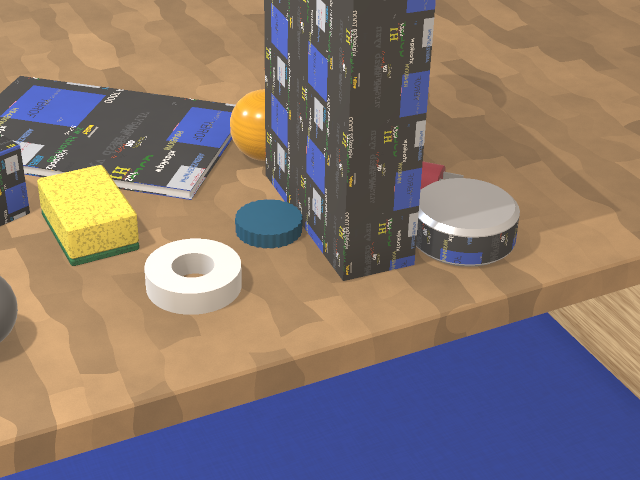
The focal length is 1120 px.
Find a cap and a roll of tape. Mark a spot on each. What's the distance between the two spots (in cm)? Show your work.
Cap: at (268, 223), depth ≈ 89.7 cm
Roll of tape: at (196, 289), depth ≈ 81.0 cm
Gap across the image ≈ 6.9 cm
Depth gap = 89.7 − 81.0 = 8.7 cm
Total distance = √(gap across the image² + depth gap²) = √(6.9² + 8.7²) = 11.1 cm
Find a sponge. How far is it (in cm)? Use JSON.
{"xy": [88, 215], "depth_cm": 86.1}
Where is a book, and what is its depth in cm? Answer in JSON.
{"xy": [116, 134], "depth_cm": 102.3}
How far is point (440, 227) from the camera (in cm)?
86.0
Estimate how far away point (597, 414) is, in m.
1.804
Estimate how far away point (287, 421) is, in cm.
177.6
